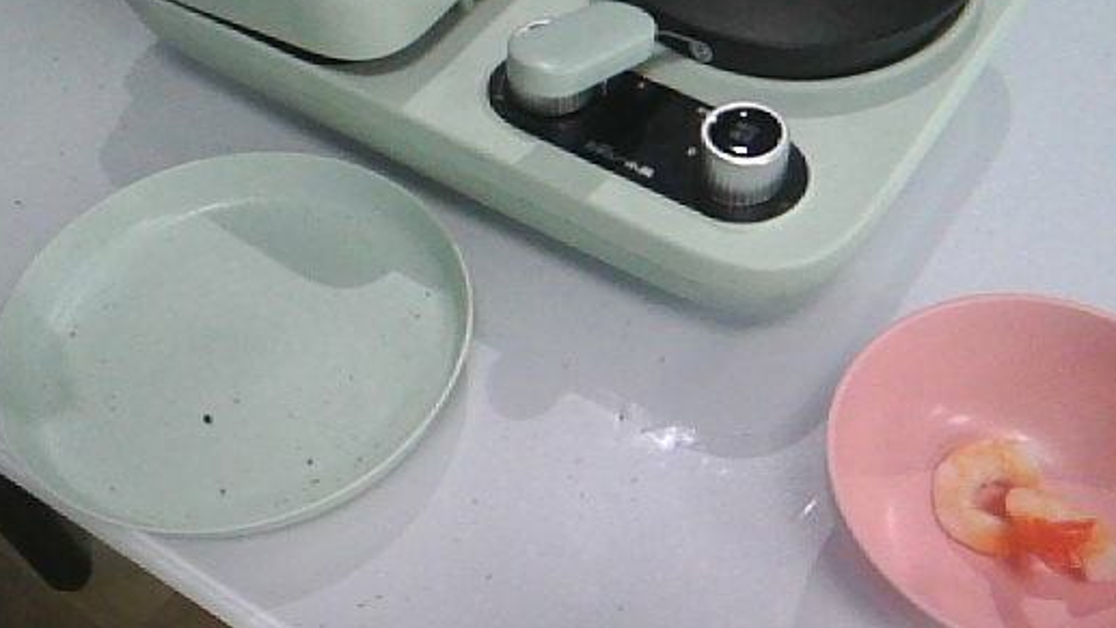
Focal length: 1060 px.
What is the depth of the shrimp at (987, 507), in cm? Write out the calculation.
Physical size ≈ 4.2 cm
Opposite edges: (987, 439), (987, 553)
Size in pixels = 553 - 439 = 114 px
Distance = focal length · physical size / size in pixels = 1060 · 4.2 / 114 = 39.1 cm
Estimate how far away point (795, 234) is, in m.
0.382
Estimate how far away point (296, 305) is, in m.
0.439
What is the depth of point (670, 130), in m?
0.407
